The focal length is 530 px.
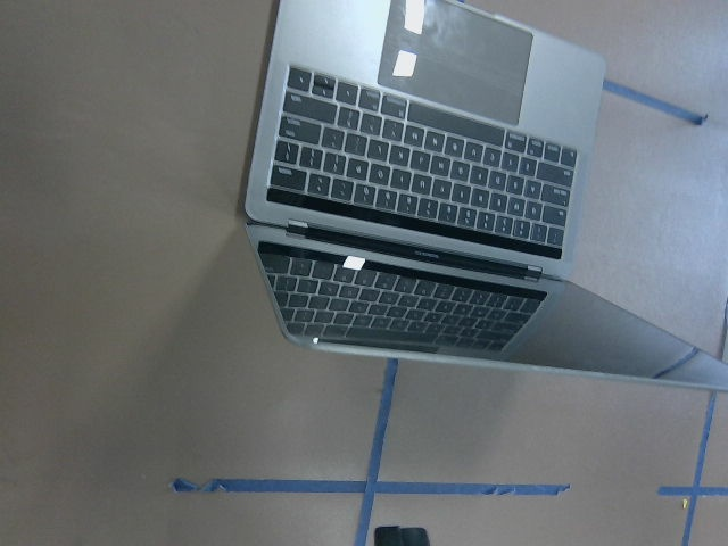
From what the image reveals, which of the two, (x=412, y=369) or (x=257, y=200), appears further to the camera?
(x=412, y=369)

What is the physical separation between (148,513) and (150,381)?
9.7 cm

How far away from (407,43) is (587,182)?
217 millimetres

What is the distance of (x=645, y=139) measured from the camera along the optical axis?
528 mm

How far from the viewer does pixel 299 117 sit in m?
0.40

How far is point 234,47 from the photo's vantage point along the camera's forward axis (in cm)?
38.5

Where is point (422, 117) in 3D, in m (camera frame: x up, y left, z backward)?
(0.129, -0.047, -0.432)

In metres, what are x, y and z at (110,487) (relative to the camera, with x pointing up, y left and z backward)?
(-0.150, 0.180, -0.374)

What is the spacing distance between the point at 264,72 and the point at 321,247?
13.8 cm

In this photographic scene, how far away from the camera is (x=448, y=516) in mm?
474

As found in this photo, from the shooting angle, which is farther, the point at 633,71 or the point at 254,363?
the point at 633,71

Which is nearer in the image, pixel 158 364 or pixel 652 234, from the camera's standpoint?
pixel 158 364

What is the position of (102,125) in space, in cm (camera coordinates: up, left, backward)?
(10.2, 17.8, -35.9)

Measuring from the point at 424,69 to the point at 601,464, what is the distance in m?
0.42

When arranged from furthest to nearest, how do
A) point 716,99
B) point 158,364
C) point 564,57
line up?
point 716,99
point 564,57
point 158,364

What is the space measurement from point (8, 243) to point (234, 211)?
147mm

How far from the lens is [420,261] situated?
429 mm

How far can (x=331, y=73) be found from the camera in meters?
0.40

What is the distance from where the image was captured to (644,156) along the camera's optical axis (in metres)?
0.53

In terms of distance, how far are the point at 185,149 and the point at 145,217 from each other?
57mm

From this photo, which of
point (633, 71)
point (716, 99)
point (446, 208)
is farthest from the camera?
point (716, 99)

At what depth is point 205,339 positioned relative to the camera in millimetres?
391

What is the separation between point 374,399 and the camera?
442mm
